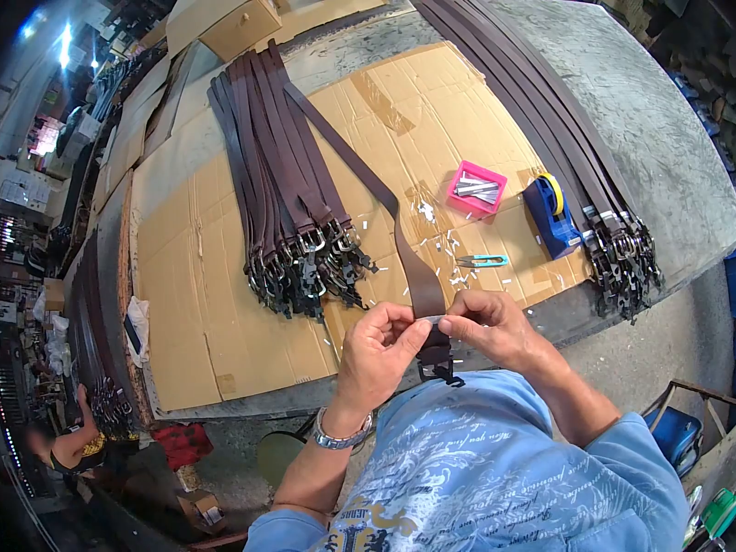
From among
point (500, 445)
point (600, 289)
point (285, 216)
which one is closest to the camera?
point (500, 445)

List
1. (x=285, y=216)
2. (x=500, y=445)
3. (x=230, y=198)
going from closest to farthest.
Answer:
(x=500, y=445), (x=285, y=216), (x=230, y=198)

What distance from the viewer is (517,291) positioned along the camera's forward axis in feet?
1.636

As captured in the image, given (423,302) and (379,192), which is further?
(379,192)

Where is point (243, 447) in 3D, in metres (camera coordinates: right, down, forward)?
(-0.812, 1.080, 1.436)

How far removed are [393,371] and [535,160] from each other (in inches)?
21.89

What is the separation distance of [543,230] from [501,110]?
1.058ft

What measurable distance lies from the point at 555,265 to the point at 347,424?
1.603 feet

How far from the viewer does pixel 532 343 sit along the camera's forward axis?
0.781 feet

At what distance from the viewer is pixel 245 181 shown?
2.328ft

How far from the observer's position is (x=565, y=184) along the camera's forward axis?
493 millimetres

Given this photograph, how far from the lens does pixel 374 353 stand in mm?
261

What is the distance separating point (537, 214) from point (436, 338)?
0.392 meters

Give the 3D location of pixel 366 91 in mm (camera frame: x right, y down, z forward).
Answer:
(-10, -508, 660)

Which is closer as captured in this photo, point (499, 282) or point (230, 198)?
point (499, 282)

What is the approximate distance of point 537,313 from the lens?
49.2cm

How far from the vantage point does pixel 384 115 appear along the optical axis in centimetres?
63.4

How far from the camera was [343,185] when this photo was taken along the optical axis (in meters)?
0.634

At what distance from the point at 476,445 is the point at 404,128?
651mm

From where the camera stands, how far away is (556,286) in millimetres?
476

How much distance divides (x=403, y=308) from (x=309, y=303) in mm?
363

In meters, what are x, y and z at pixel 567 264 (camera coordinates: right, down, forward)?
(0.404, -0.027, 0.472)

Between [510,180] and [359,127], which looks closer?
[510,180]
